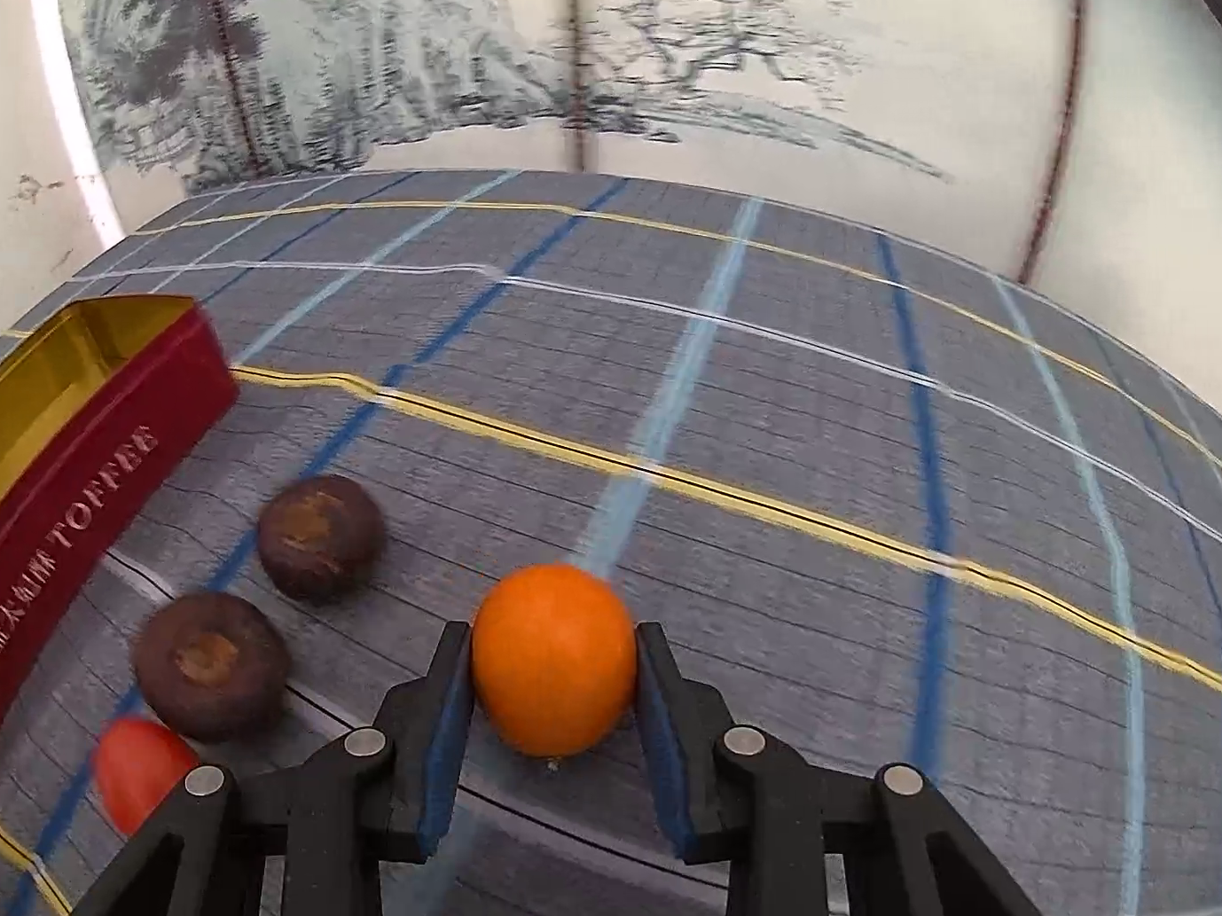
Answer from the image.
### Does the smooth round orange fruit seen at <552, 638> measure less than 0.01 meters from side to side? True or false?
false

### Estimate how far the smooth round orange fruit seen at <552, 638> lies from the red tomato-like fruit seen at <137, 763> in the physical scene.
0.097 meters

